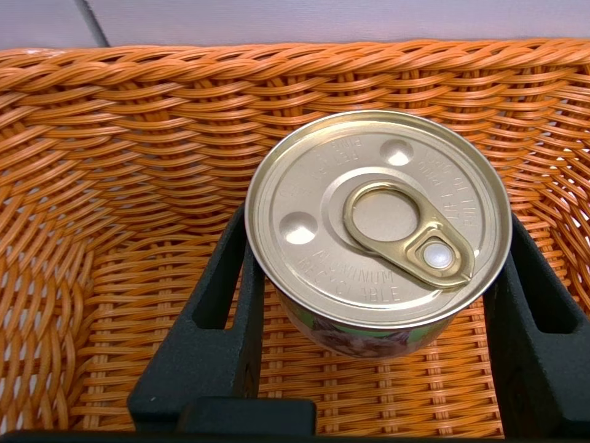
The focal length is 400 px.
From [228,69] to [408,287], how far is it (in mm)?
94

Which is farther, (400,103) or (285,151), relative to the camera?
(400,103)

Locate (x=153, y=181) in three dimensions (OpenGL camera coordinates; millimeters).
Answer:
(-59, 17, -176)

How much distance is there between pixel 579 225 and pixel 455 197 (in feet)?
0.404

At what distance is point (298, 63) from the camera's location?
0.447ft

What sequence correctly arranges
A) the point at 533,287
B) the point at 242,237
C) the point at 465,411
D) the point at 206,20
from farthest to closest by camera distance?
the point at 465,411 → the point at 206,20 → the point at 242,237 → the point at 533,287

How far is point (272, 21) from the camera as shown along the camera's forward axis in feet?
0.454

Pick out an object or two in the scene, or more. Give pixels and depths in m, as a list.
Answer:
- can (380, 222): 0.100 m

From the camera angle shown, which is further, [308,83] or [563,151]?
[563,151]

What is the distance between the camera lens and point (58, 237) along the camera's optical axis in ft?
0.575

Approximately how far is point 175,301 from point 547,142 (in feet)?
0.600

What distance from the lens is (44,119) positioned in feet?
0.476

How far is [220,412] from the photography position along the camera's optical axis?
64 millimetres

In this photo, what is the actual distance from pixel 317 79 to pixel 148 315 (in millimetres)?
124

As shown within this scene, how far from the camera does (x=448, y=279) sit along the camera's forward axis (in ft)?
0.295

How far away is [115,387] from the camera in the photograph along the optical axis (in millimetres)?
172

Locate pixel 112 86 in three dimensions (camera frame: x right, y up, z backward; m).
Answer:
(-0.061, 0.046, -0.141)

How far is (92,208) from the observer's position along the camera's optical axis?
180 mm
